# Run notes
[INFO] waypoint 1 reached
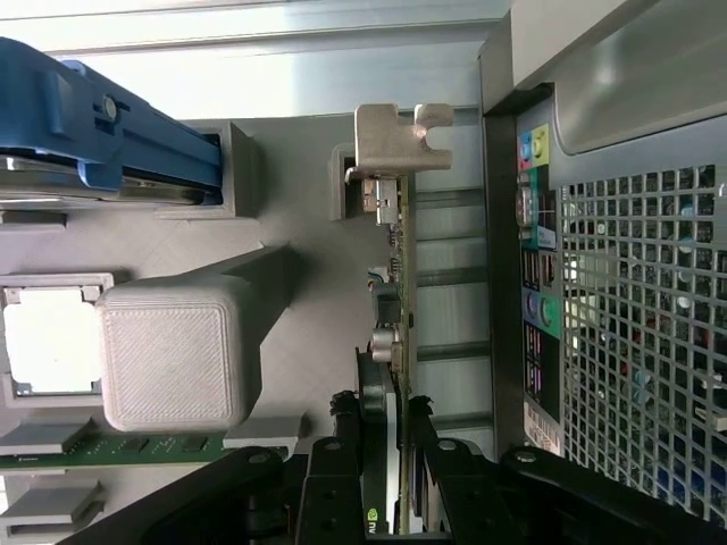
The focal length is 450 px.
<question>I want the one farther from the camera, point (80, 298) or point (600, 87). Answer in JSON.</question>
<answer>{"value": "point (80, 298)"}</answer>
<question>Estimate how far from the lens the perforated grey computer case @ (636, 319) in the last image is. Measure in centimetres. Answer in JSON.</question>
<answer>{"value_cm": 12.9}</answer>
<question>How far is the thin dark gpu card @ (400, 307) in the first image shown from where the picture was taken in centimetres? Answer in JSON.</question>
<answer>{"value_cm": 15.0}</answer>
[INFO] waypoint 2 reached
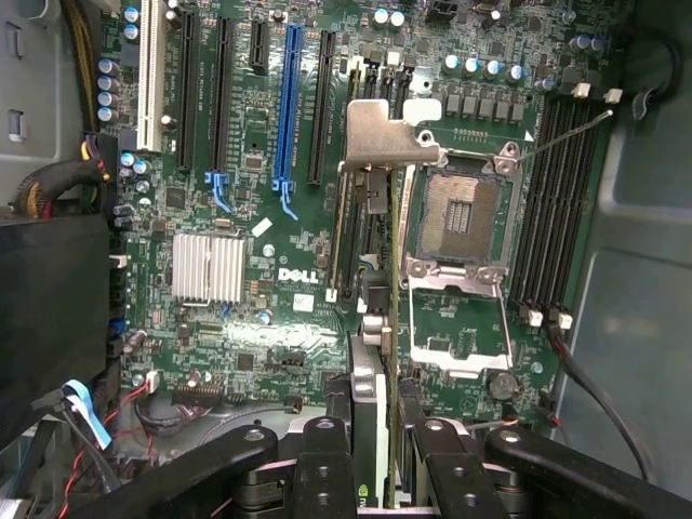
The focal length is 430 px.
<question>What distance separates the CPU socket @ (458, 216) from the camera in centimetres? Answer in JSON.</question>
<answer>{"value_cm": 27.8}</answer>
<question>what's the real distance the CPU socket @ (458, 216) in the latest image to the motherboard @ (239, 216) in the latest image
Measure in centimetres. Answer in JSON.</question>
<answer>{"value_cm": 14.2}</answer>
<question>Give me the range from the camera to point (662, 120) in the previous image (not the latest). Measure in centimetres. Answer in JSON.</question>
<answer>{"value_cm": 11.1}</answer>
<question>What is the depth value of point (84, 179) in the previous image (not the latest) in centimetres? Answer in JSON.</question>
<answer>{"value_cm": 9.0}</answer>
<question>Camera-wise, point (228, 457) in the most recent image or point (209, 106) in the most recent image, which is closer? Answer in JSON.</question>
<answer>{"value": "point (228, 457) in the most recent image"}</answer>
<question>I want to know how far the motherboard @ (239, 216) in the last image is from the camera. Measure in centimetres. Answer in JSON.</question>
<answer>{"value_cm": 27.4}</answer>
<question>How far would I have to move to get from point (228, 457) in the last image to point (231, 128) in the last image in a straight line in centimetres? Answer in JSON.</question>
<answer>{"value_cm": 21.9}</answer>
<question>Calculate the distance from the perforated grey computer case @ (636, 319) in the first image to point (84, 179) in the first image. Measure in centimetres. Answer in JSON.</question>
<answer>{"value_cm": 14.5}</answer>
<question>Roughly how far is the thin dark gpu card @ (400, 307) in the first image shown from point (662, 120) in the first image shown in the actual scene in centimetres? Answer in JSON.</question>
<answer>{"value_cm": 8.9}</answer>
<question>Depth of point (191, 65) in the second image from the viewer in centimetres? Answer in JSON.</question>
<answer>{"value_cm": 25.4}</answer>
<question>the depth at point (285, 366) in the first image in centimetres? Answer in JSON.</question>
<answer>{"value_cm": 23.0}</answer>
